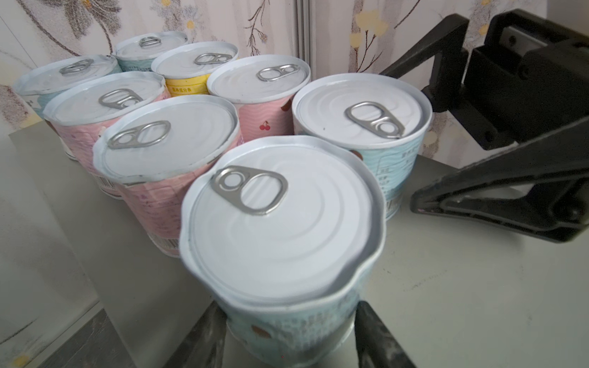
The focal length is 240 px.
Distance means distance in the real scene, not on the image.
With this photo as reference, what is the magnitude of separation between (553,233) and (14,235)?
2.021 ft

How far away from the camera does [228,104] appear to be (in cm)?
14.1

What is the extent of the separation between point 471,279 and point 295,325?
108mm

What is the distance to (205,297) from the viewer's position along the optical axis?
0.419ft

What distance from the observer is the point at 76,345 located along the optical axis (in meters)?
0.433

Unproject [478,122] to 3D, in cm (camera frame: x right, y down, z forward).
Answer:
(13.0, -4.1, 16.9)

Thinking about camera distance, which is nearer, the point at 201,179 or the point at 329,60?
the point at 201,179

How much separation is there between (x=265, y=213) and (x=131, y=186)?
0.063m

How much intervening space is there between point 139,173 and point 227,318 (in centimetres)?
7.0

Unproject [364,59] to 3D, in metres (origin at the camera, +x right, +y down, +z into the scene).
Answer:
(0.198, -0.330, 0.662)

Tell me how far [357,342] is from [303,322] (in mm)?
39

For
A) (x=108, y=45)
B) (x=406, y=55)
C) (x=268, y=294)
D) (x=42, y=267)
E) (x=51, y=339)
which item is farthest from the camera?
(x=51, y=339)

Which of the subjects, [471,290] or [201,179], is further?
[471,290]

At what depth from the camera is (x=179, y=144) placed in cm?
11.9

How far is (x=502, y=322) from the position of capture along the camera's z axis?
0.369 feet

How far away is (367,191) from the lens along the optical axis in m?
0.093

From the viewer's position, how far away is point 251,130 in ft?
0.510

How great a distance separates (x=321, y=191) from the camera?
0.094 meters

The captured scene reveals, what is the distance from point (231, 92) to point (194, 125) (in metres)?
0.040

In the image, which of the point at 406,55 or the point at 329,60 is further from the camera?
the point at 329,60

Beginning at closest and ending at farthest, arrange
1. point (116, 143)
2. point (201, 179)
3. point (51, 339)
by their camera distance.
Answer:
point (201, 179), point (116, 143), point (51, 339)

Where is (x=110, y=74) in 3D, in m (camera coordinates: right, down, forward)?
(-0.147, -0.082, 0.183)

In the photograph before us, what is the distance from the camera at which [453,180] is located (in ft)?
0.366
